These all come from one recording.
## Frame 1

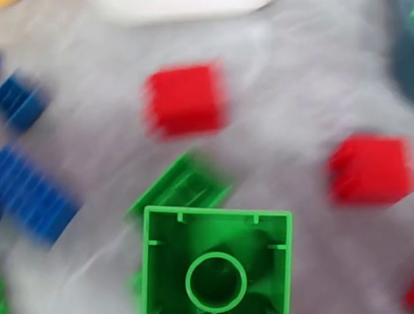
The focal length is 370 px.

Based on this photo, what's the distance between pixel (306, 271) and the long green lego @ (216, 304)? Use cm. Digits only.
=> 13.7
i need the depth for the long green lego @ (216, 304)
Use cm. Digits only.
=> 7.1
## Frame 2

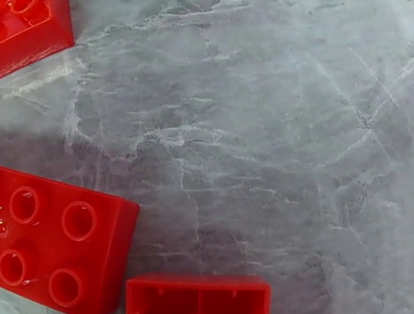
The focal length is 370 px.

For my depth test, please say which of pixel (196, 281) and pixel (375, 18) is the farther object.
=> pixel (375, 18)
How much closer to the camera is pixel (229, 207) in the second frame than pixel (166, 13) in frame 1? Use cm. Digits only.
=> 14.5
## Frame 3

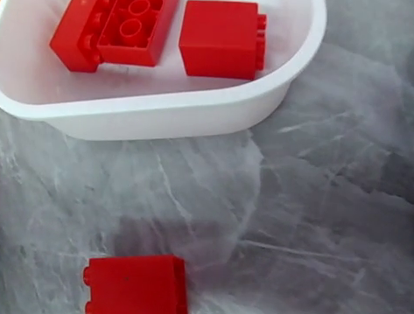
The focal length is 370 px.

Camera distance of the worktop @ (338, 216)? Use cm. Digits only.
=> 17.7
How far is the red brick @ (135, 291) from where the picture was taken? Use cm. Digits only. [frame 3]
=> 14.5
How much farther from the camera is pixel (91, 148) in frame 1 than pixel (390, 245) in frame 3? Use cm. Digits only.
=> 5.7
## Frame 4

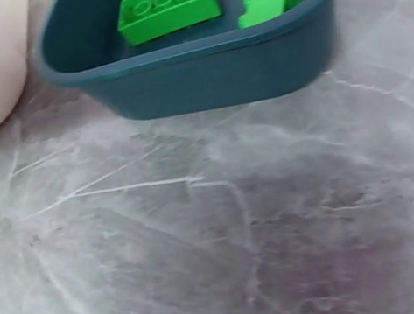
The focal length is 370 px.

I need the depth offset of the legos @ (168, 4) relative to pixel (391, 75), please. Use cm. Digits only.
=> 4.6
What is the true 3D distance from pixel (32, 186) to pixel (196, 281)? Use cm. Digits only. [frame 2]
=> 4.7
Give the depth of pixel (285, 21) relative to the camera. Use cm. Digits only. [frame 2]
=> 11.4
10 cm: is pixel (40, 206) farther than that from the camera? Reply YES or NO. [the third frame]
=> YES
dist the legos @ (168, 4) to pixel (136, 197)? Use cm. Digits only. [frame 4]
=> 12.1
